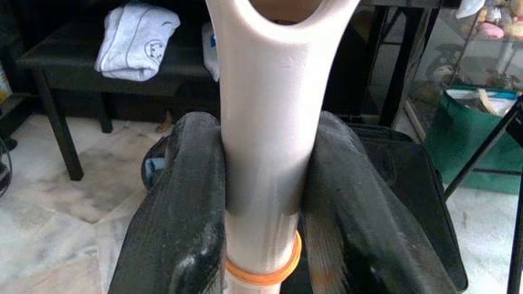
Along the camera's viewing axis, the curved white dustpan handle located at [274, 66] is 6.4 cm out.
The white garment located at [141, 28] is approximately 14.6 cm in width.
